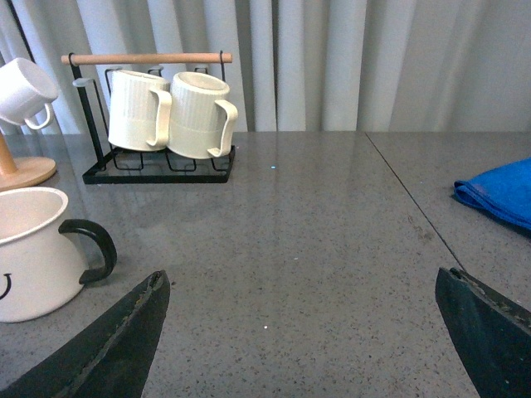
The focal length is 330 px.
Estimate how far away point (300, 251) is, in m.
0.365
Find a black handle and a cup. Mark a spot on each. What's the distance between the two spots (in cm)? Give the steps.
Black handle: at (84, 227), depth ≈ 27.8 cm
Cup: at (45, 269), depth ≈ 26.8 cm
Gap in the image plane ≈ 4.3 cm
Depth gap = 27.8 − 26.8 = 1.0 cm
Straight-line distance = √(gap in the image plane² + depth gap²) = √(4.3² + 1.0²) = 4.4 cm
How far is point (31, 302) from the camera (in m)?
0.273
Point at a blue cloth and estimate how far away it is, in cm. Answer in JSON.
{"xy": [500, 191], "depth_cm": 43.0}
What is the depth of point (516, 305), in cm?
7.9
